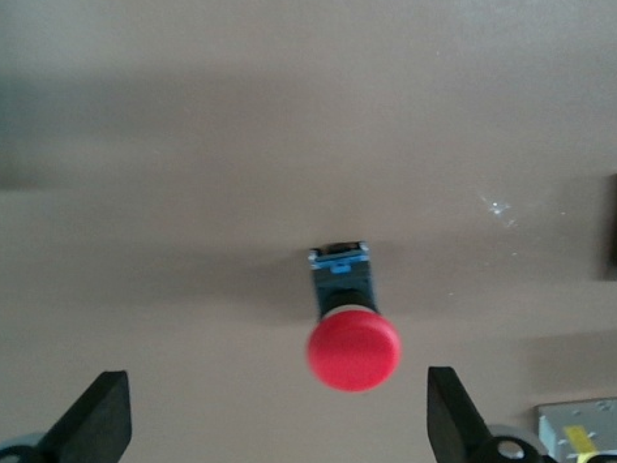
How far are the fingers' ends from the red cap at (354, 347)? My estimate: 0.047m.
